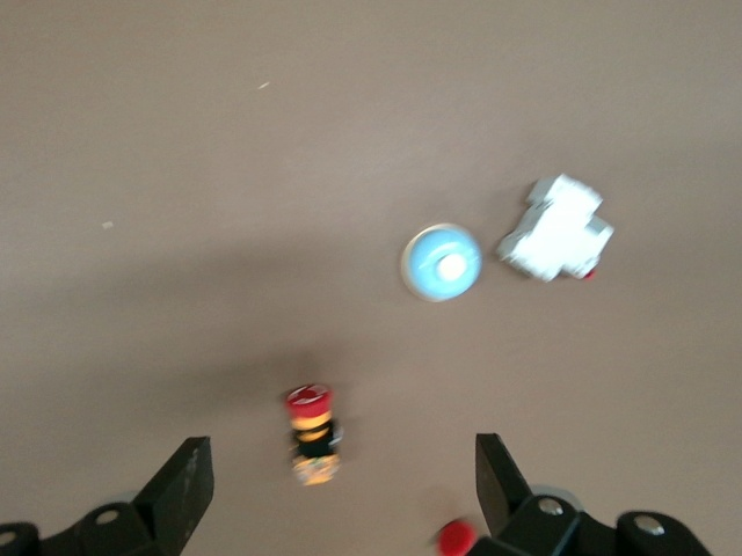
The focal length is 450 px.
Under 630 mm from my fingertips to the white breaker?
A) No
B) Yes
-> B
